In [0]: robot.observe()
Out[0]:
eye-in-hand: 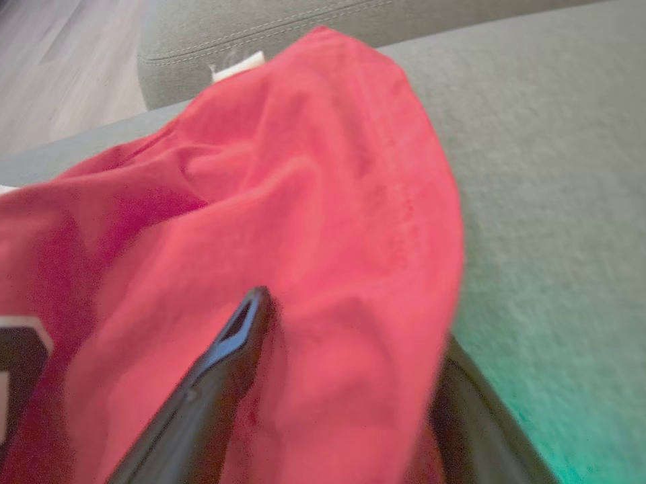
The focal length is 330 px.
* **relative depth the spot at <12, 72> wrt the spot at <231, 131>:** 122.5 cm.
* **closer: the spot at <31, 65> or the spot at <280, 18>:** The spot at <280, 18>.
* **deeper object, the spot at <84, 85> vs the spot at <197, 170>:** The spot at <84, 85>.
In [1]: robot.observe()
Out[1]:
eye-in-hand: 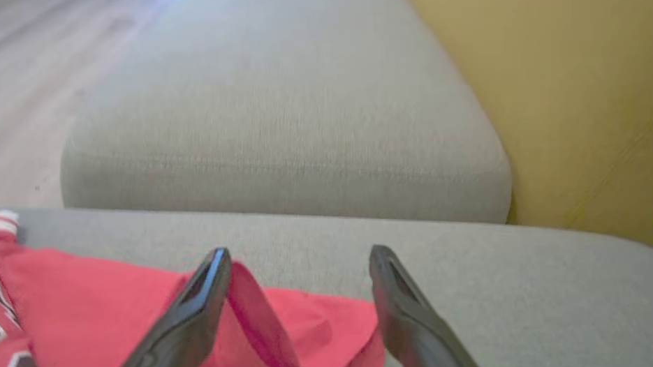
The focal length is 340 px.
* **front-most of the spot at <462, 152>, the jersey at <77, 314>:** The jersey at <77, 314>.
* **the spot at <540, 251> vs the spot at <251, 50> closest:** The spot at <540, 251>.
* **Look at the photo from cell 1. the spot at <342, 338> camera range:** 16.8 cm.
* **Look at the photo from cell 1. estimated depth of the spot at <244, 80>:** 45.6 cm.
